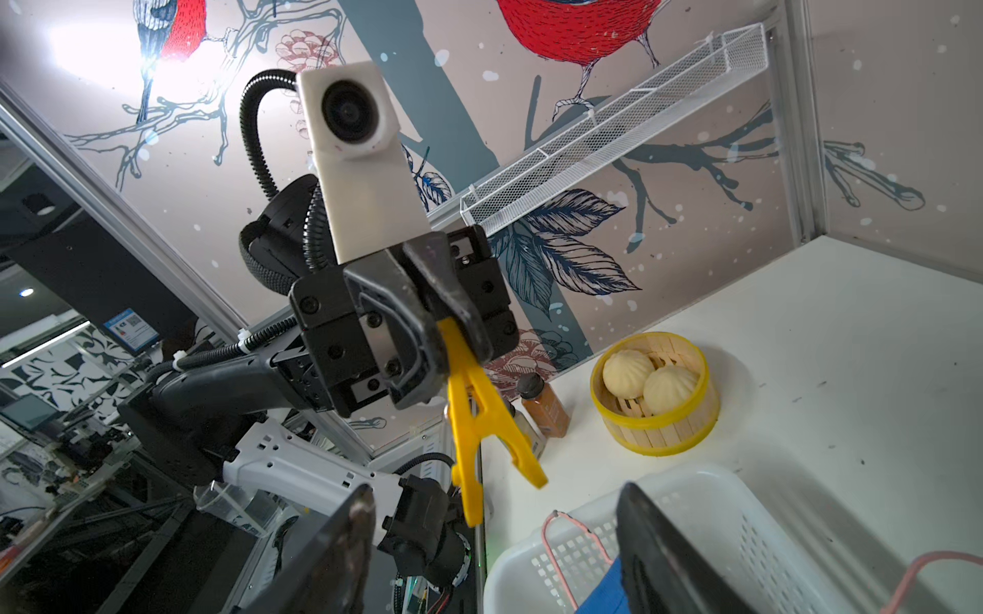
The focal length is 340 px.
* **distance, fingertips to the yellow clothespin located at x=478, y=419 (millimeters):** 20
